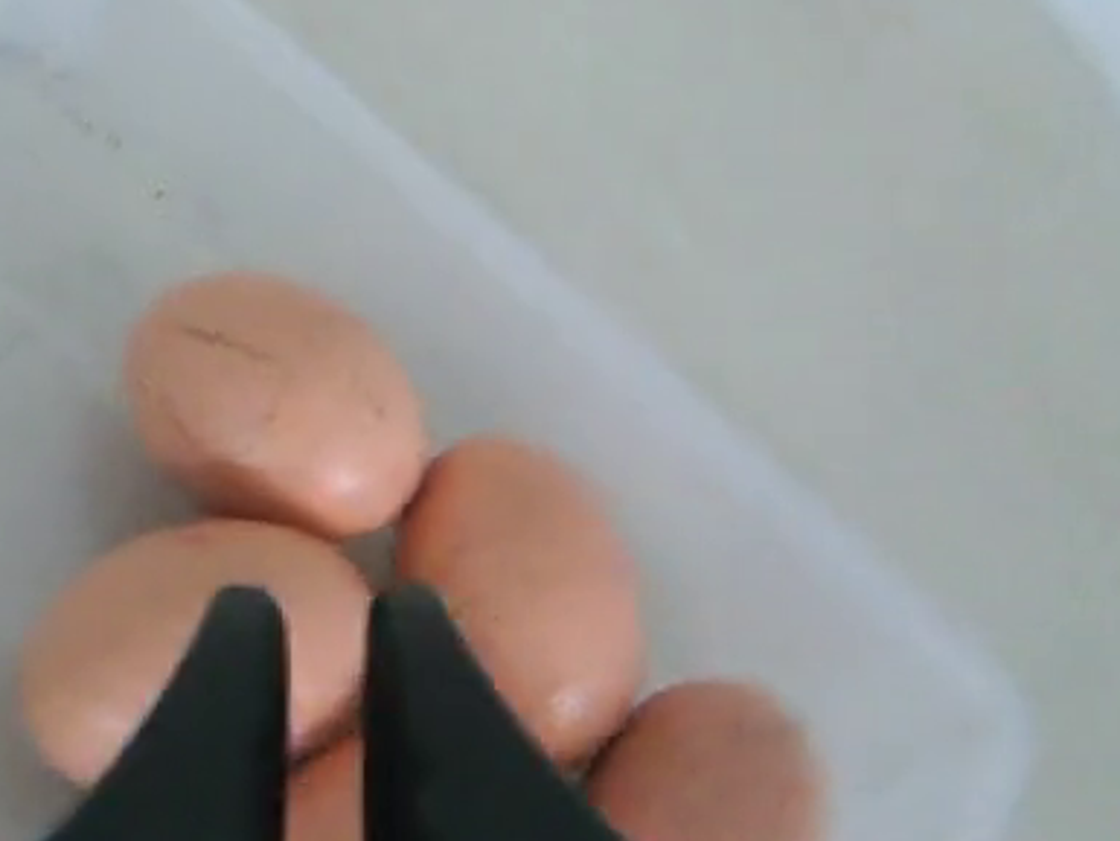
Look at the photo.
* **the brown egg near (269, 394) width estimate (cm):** 5.4
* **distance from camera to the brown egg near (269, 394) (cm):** 24.5
